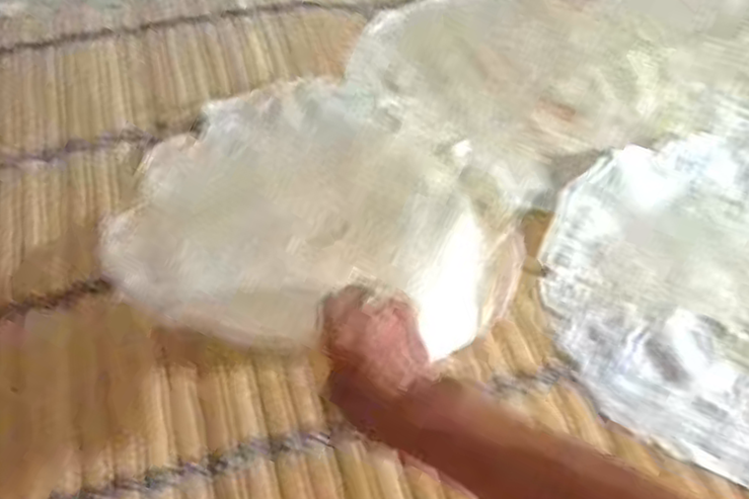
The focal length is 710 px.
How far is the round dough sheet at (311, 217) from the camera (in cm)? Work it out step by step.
Edge pixels: (100, 230), (521, 230)
Physical size ≈ 36.6 cm
Size in the image = 521 - 100 = 421 px
Depth = focal length × physical size / size in the image = 710 × 36.6 / 421 = 61.7 cm
